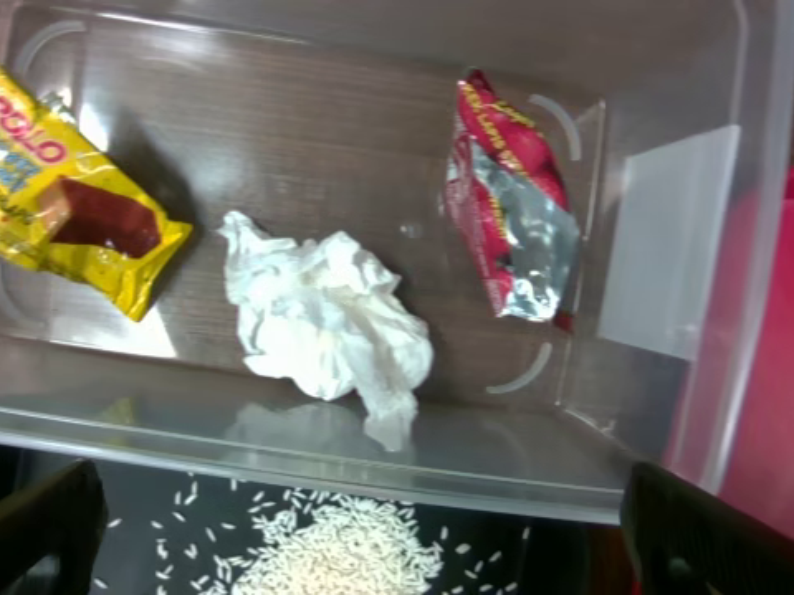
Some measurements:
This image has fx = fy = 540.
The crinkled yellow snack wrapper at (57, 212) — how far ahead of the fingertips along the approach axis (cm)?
Roughly 13.4 centimeters.

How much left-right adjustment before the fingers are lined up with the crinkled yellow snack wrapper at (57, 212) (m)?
Around 0.123 meters left.

